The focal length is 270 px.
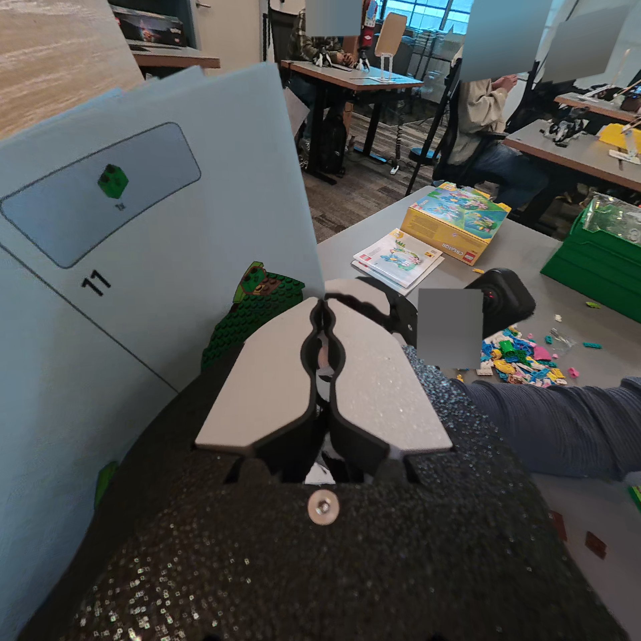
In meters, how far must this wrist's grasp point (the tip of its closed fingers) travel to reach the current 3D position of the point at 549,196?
2.417

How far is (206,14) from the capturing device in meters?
2.837

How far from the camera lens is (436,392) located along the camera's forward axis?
0.078 metres

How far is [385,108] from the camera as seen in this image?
13.522ft

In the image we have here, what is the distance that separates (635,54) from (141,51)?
7382 mm

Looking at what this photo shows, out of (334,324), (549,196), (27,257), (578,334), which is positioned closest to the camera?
(27,257)

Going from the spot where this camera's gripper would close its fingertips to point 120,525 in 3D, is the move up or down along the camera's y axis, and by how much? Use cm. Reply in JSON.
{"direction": "down", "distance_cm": 4.8}

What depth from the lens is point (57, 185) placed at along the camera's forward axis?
0.065m

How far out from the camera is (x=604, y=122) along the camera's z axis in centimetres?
227.8

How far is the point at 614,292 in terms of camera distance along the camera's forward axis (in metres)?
0.565

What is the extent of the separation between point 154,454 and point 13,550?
0.159 ft

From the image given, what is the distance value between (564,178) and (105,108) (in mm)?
2387

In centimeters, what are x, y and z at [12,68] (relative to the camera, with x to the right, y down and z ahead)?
(-7.7, -6.3, 6.7)

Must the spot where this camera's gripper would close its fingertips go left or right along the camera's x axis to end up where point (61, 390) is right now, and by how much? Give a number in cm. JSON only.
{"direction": "left", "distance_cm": 6.9}

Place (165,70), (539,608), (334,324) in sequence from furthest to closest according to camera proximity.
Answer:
(165,70)
(334,324)
(539,608)

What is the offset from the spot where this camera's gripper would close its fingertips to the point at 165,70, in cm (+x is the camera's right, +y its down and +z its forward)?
(-63.5, -101.2, 95.7)

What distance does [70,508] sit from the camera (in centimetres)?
7.8

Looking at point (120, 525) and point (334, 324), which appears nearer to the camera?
point (120, 525)

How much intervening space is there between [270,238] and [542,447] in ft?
1.171

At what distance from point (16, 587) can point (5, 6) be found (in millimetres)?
149

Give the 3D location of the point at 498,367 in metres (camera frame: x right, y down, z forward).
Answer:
(0.272, 0.072, 0.411)

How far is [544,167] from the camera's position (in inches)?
68.08

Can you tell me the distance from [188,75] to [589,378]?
2.038ft

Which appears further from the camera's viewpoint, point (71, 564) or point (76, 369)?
point (76, 369)

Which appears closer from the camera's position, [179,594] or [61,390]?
[179,594]

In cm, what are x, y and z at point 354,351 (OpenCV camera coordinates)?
(1.2, 1.1, 9.2)

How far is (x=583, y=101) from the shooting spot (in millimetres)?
2230
